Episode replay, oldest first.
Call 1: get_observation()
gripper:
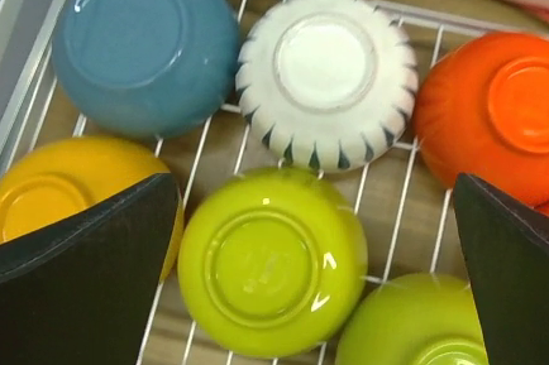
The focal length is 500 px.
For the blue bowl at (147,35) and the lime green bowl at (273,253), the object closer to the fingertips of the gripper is the lime green bowl.
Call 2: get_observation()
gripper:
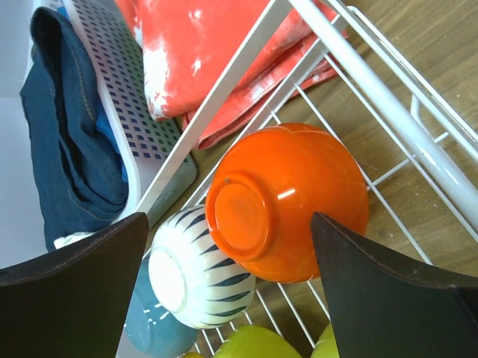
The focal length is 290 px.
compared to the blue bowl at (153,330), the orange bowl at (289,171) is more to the right in this shot.
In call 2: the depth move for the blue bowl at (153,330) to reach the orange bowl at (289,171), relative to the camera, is closer
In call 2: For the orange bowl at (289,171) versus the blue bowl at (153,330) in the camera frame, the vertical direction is up.
